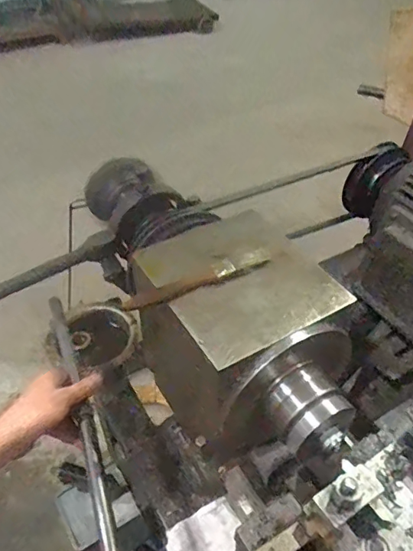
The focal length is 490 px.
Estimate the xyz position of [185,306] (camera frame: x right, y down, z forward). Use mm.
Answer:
(-19, 29, 452)

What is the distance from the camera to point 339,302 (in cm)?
45.2

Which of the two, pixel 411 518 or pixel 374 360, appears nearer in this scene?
pixel 411 518

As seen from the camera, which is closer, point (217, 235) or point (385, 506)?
point (385, 506)

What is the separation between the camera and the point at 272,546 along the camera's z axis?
0.418 m

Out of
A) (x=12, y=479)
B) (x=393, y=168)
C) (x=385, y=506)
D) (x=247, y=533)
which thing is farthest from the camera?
(x=12, y=479)

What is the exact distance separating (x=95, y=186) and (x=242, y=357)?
1.370ft

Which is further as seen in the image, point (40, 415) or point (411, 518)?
point (40, 415)

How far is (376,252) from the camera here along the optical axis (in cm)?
66.5

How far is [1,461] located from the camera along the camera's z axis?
48.1cm

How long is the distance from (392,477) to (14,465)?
52.99 inches

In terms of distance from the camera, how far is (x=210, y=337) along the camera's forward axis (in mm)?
429

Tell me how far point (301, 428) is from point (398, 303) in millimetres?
284

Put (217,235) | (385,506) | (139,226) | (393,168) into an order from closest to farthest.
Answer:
(385,506)
(217,235)
(139,226)
(393,168)

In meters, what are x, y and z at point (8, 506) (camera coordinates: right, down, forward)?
(-0.559, 0.652, 1.394)

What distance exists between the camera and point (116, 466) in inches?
27.71

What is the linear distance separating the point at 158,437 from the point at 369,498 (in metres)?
0.379

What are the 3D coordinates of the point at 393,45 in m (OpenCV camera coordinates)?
(0.335, -0.412, 0.863)

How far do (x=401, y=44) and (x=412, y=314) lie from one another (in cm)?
51.5

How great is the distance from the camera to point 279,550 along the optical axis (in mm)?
414

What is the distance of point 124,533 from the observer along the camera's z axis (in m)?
0.668

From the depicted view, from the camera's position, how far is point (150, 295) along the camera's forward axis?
45.6 centimetres

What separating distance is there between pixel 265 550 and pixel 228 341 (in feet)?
0.581
